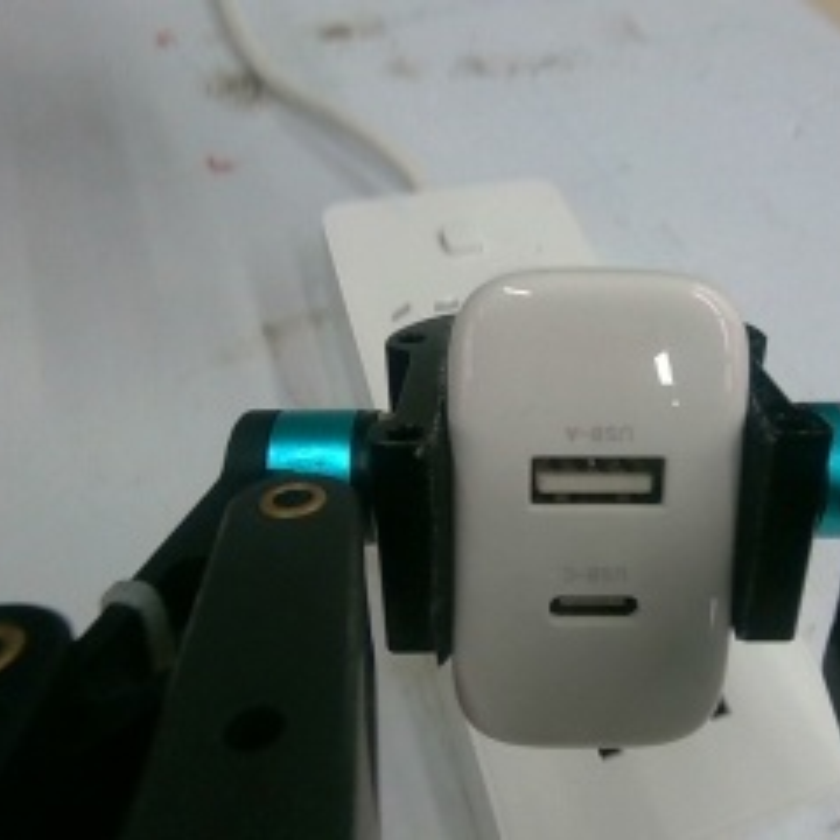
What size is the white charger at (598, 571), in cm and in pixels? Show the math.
Physical span ≈ 6.0 cm
Edges: (598, 271), (598, 743)
Apparent span = 743 − 271 = 472 px
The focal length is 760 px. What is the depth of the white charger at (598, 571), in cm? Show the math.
Distance = focal length × physical span / apparent span = 760 × 6.0 / 472 = 9.7 cm
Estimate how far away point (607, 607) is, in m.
0.095
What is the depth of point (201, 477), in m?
0.227
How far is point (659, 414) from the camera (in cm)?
8.9
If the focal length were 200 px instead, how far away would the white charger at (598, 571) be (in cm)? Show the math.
Distance = focal length × physical span / apparent span = 200 × 6.0 / 472 = 2.5 cm
